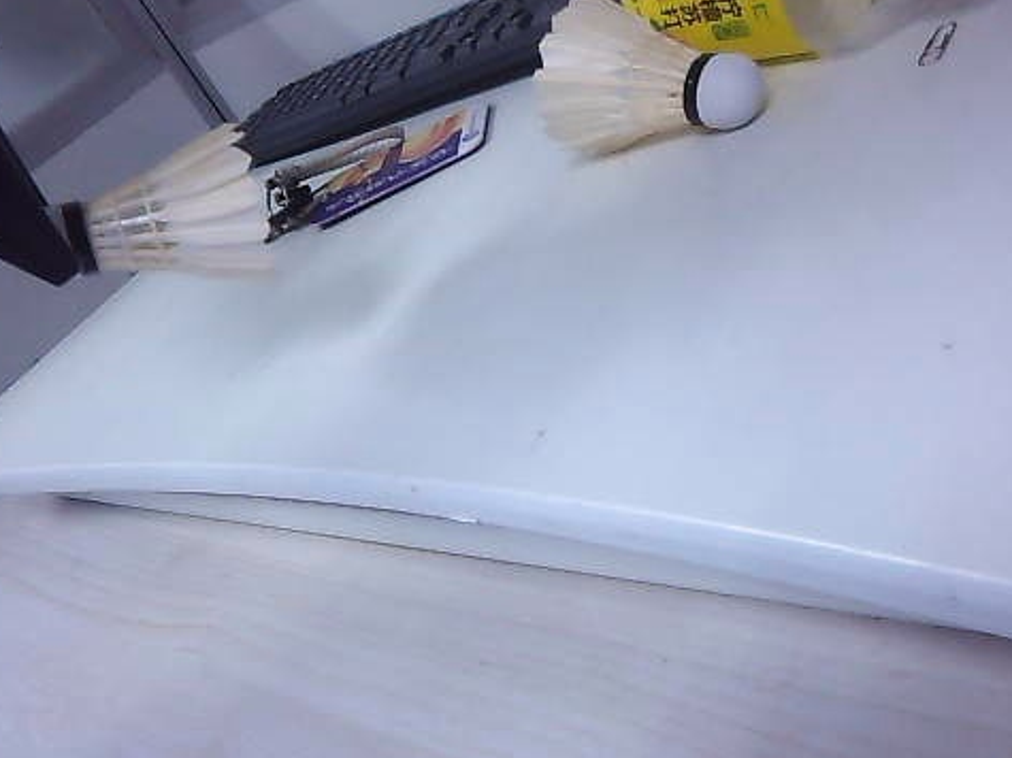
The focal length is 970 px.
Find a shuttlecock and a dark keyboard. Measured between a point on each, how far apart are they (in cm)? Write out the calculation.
Shuttlecock: pixel (618, 84), depth ≈ 38.1 cm
Dark keyboard: pixel (476, 47), depth ≈ 57.2 cm
Offset across the image ≈ 11.1 cm
Depth offset = 57.2 − 38.1 = 19.1 cm
Distance = √(offset across the image² + depth offset²) = √(11.1² + 19.1²) = 22.1 cm
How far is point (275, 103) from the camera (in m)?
0.809
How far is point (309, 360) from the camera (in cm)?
41.7
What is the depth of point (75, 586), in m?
0.497
